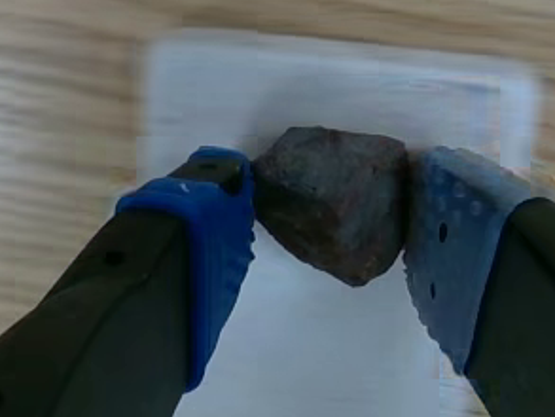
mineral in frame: YES
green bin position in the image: No green bin in this image
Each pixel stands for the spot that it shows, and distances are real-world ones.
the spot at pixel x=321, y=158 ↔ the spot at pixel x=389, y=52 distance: 2 centimetres
